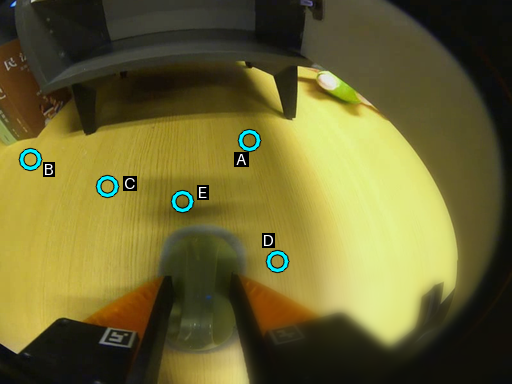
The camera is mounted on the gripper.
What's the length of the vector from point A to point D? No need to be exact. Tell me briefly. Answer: Roughly 18 centimeters in a straight line.
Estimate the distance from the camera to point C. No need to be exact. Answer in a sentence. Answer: That's 21 centimeters.
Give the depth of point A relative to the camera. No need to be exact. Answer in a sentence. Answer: It's roughly 28 centimeters from the lens.
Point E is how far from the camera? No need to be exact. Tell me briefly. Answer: 22 centimeters.
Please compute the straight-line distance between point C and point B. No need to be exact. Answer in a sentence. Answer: I'd say 21 centimeters.
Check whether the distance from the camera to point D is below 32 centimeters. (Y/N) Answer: Y.
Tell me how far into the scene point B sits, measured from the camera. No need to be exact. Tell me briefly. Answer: 20 centimeters from the camera.
